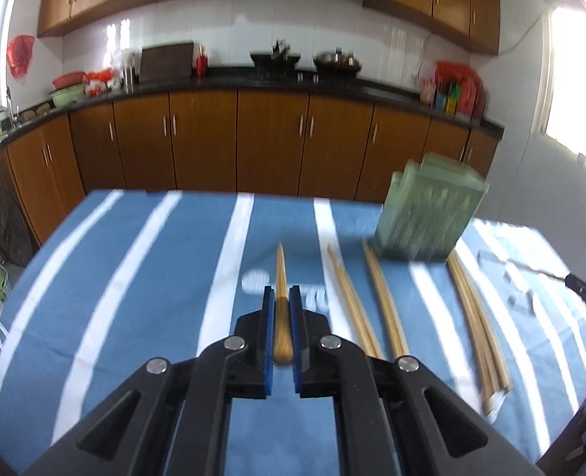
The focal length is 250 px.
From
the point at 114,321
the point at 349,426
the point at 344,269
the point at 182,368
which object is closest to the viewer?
the point at 349,426

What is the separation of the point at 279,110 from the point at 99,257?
1.177m

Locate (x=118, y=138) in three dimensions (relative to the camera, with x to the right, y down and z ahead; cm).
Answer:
(-102.1, -58.8, 113.7)

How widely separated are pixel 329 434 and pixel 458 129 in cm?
181.0

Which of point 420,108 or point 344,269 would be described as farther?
point 420,108

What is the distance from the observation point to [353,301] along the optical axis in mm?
272

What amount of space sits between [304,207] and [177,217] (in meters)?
0.205

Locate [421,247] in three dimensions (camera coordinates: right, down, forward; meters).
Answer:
(0.184, 0.015, 0.326)

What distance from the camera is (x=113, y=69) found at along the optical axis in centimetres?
119.2

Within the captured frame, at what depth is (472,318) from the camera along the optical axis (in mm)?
255

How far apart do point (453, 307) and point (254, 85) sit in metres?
1.257

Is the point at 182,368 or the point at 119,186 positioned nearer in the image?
the point at 182,368

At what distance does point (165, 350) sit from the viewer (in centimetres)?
19.7

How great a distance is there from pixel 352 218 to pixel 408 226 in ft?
0.388

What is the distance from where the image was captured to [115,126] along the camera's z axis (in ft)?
3.568

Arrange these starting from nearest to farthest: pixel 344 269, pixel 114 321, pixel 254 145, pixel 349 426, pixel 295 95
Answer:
1. pixel 349 426
2. pixel 114 321
3. pixel 344 269
4. pixel 295 95
5. pixel 254 145

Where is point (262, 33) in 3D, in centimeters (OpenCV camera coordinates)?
(-19.5, -141.3, 131.0)

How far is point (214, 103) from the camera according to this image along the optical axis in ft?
3.694

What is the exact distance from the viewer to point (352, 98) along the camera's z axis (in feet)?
3.882

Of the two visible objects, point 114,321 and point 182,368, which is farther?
point 114,321

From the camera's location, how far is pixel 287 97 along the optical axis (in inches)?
45.58

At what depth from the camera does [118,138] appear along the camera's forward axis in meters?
1.140

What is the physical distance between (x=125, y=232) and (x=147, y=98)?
1.162m
